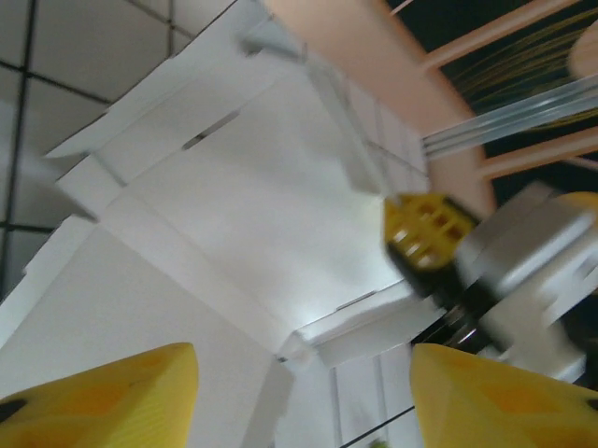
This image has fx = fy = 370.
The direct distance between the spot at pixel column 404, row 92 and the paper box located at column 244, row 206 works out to forty-nine centimetres.
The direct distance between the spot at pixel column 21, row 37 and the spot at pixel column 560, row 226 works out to thirty-one centimetres.
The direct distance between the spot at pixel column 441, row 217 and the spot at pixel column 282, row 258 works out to twelve centimetres.
